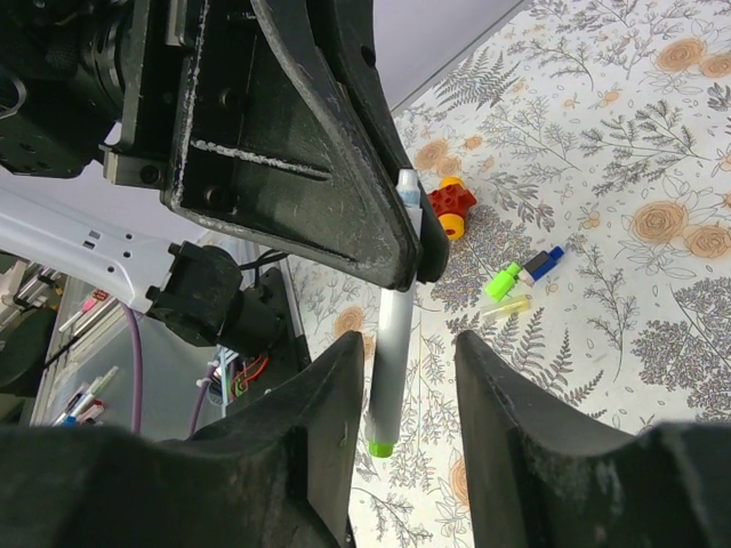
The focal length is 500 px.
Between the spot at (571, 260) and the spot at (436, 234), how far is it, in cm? about 29.6 cm
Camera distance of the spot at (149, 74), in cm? about 15.8 cm
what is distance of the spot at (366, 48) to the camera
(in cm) about 16.5 cm
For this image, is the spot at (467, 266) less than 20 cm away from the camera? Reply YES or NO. NO
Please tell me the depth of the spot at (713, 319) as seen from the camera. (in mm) about 302 mm
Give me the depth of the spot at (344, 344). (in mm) about 129 mm
